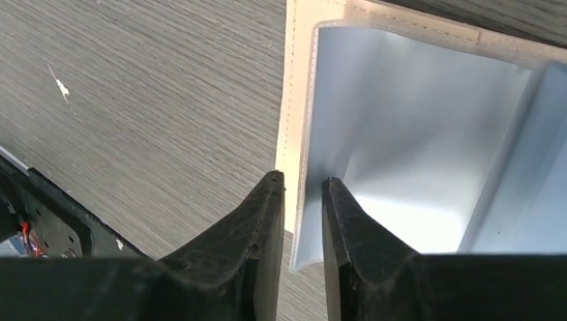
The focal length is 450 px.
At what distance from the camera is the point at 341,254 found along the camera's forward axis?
3.23 inches

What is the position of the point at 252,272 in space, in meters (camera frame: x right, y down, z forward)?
(-0.005, 0.019, 0.079)

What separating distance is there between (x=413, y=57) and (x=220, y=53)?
82 millimetres

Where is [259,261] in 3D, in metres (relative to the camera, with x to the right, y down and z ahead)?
(-0.004, 0.019, 0.086)

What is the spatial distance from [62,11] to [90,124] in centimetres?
6.6

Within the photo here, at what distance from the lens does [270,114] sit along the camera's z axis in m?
0.18

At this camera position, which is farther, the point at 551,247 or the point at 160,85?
the point at 160,85

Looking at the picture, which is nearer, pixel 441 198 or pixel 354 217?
pixel 354 217

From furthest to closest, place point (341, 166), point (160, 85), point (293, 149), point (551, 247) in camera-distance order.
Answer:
point (160, 85) → point (293, 149) → point (341, 166) → point (551, 247)

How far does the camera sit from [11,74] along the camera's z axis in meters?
0.29

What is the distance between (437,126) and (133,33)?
14.2 cm

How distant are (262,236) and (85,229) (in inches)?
11.12

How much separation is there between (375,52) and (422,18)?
16 mm

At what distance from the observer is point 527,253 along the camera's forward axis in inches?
5.14

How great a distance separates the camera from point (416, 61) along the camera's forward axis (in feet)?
0.40

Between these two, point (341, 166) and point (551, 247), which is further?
point (341, 166)

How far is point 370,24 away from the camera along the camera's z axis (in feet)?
0.41

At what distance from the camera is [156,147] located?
236 millimetres

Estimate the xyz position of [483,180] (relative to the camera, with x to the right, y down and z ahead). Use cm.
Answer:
(5.9, 0.6, 12.9)

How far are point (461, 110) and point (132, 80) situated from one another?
0.16m

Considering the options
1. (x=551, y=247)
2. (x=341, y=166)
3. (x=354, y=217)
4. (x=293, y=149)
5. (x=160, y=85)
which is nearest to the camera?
(x=354, y=217)

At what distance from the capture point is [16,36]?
0.875 ft

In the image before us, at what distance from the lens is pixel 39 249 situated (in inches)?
15.44
